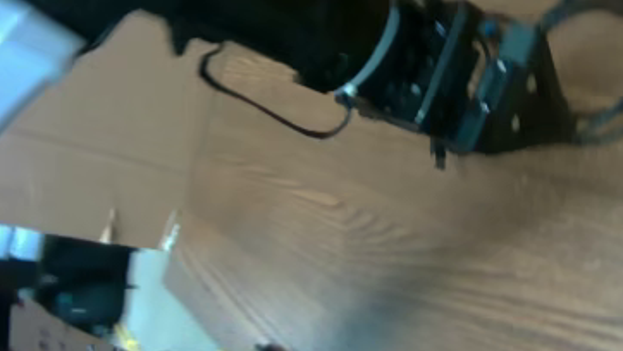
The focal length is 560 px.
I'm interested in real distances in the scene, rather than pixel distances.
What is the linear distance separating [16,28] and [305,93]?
57.1cm

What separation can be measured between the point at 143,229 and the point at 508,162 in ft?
2.541

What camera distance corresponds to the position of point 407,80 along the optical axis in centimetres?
28.3

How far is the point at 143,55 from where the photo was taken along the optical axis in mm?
990

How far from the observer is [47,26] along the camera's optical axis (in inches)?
8.99

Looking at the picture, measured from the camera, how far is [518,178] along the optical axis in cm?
45.6

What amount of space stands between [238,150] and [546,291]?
0.598m

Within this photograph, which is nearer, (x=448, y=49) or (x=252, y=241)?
(x=448, y=49)

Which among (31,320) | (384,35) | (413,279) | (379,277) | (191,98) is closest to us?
(384,35)

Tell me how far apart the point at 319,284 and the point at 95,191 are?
52.1 centimetres

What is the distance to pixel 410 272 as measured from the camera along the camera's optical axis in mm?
539

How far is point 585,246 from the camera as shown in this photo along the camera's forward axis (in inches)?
15.40

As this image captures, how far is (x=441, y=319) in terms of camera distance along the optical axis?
494 millimetres

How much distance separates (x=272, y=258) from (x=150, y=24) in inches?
18.75

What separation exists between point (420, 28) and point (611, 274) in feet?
0.759

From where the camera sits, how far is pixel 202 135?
1.061 metres

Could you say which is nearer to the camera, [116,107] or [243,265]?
[243,265]

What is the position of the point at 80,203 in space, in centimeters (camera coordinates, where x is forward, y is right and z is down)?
(100.4, -38.2, 4.8)

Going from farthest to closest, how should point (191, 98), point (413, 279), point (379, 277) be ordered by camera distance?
point (191, 98), point (379, 277), point (413, 279)

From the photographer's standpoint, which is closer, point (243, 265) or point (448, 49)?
point (448, 49)

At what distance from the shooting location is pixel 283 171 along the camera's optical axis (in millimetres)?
786

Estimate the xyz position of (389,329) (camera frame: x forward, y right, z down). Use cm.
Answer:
(54.6, 7.8, 15.3)

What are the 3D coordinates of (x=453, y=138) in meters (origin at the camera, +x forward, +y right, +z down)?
(0.287, 0.075, -0.020)
